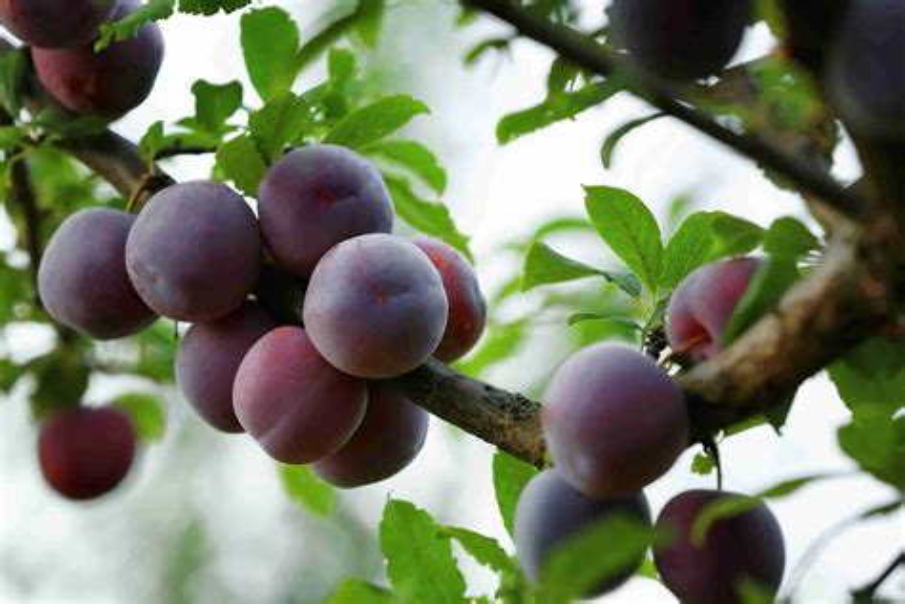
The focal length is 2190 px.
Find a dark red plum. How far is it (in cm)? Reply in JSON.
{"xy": [613, 421], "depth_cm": 67.9}
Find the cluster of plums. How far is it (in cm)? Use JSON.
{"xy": [245, 341], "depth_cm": 85.1}
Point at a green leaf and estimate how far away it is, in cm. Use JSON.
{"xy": [554, 109], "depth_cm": 72.9}
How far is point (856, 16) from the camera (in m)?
0.59
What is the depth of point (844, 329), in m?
0.62
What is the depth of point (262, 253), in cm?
84.7
